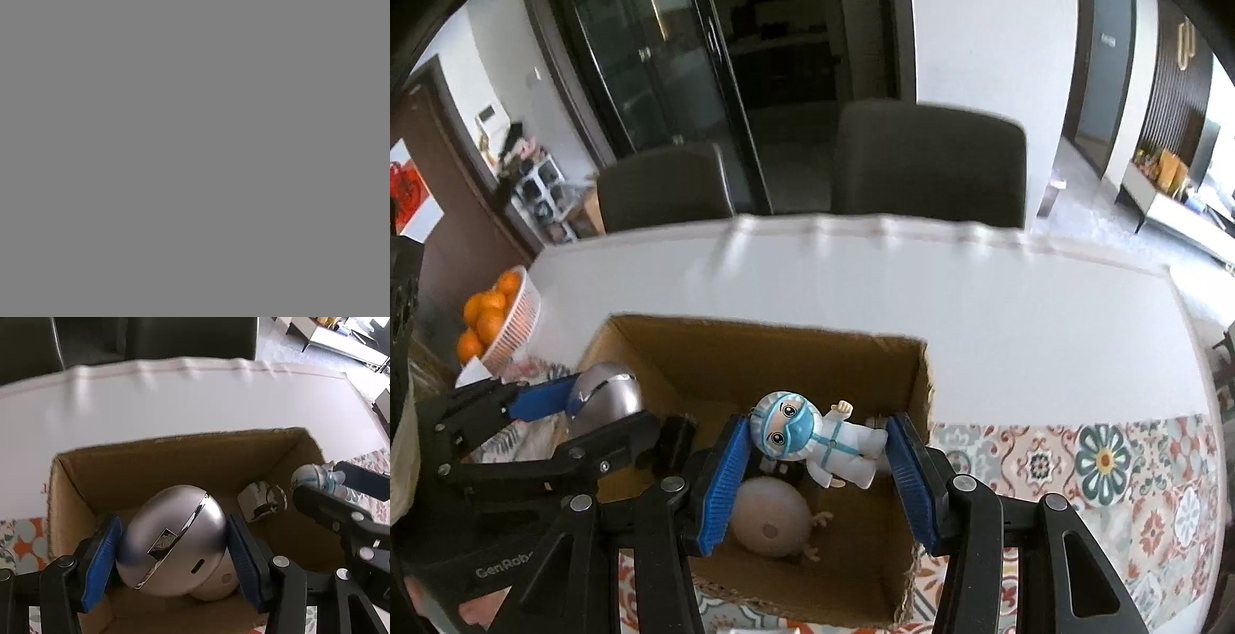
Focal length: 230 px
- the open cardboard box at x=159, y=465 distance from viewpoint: 196 mm
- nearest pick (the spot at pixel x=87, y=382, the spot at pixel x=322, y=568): the spot at pixel x=322, y=568
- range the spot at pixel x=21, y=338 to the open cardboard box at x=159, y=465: 450 mm
